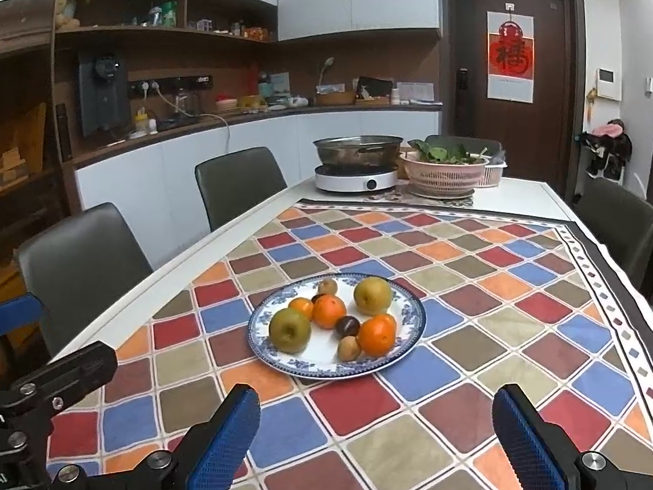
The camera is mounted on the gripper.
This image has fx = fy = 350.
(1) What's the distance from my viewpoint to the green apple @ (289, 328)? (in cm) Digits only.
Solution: 37
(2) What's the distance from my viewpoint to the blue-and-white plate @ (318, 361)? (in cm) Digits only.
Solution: 37
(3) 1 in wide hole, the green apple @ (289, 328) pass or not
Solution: Nope
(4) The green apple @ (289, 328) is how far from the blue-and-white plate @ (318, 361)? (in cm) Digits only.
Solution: 5
